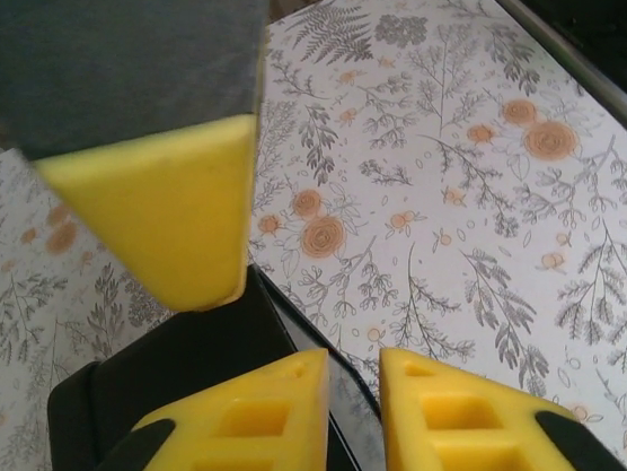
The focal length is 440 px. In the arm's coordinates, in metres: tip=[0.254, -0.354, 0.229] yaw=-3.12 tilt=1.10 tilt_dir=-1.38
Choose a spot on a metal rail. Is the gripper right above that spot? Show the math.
Metal rail: pixel (621, 112)
Where the gripper would land: (470, 462)
Offset right in the image ≈ 0.162 m
Offset up in the image ≈ 0.240 m
Image right, in the arm's axes = (cos(yaw), sin(yaw)) = (cos(-3.12), sin(-3.12)) = (-1.000, -0.022)
Image up, in the arm's axes = (-sin(yaw), cos(yaw)) = (0.022, -1.000)
Move = offset right × image right + offset up × image up = 0.162 × (-1.000, -0.022) + 0.240 × (0.022, -1.000) = (-0.157, -0.244) m
New position = tip + move = (0.254, -0.354) + (-0.157, -0.244) = (0.097, -0.598) m
Length of the move = √((-0.157)² + (-0.244)²) = 0.290 m
Lined up (within 0.02 m)? 0.290 ≥ 0.02, so no
